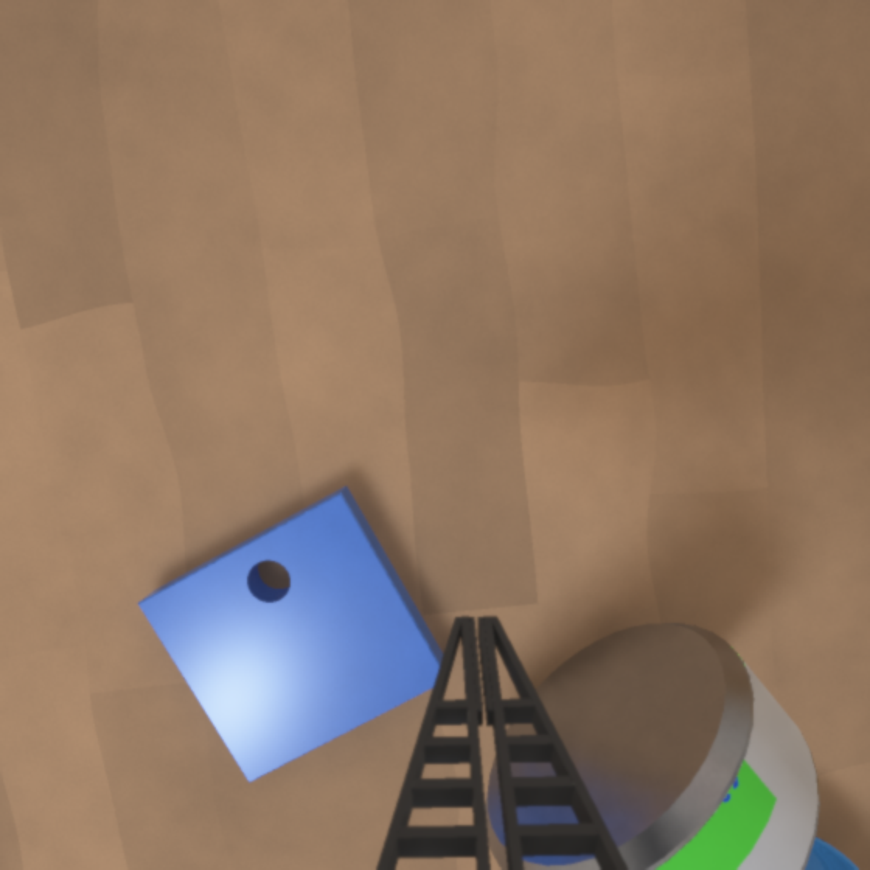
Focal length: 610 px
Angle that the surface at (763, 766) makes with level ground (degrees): 44
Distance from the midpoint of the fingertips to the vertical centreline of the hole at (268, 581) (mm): 64
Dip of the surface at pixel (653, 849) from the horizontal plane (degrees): 45
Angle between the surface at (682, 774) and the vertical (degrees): 0
